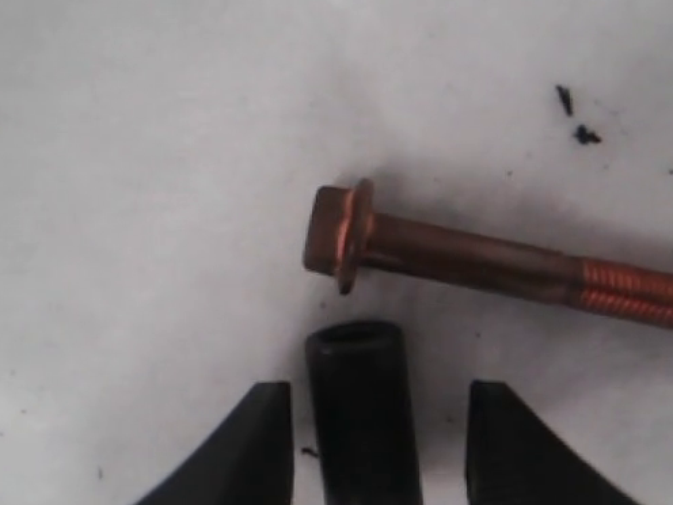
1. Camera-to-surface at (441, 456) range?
132 millimetres
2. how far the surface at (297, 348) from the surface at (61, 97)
64 millimetres
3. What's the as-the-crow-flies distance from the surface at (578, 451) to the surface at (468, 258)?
49 millimetres
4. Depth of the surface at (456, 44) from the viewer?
121 millimetres
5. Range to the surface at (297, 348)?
132 millimetres
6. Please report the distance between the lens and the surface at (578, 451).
130 millimetres
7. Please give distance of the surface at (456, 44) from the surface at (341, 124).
25 millimetres
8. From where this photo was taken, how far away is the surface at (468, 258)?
113 millimetres
